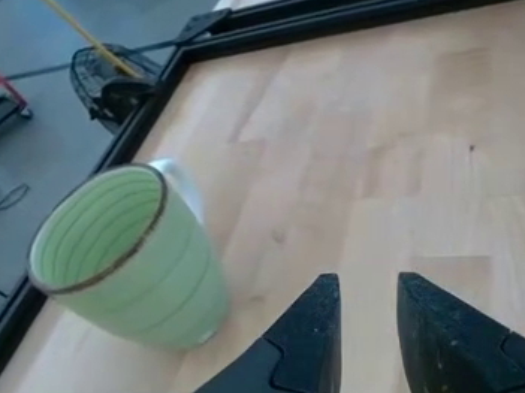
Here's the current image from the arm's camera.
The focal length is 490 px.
Input: Suppose the picture is rotated 270 degrees clockwise. Is the green mug at x=124, y=263 then in the bottom or top half?
Output: Bottom
Input: Is a small rightward camera yaw a good way to centre the green mug at x=124, y=263?
Output: No
